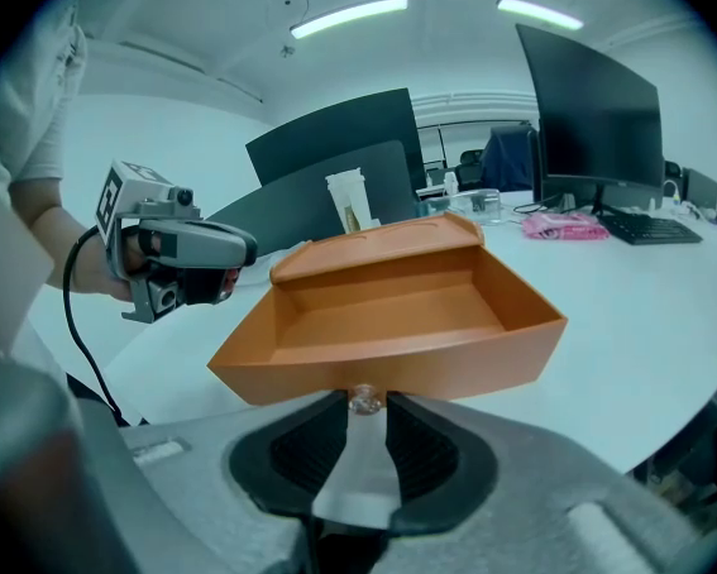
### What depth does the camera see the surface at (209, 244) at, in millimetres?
121 millimetres or so.

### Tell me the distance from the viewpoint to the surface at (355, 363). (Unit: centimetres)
It's about 12.2 centimetres away.

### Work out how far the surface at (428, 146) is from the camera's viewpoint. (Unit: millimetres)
I'd say 2942 millimetres.

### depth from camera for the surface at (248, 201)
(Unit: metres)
It's about 0.587 metres away.

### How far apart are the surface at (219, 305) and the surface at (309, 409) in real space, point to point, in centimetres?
Looks like 50.1 centimetres.

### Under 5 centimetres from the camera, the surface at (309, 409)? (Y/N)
N

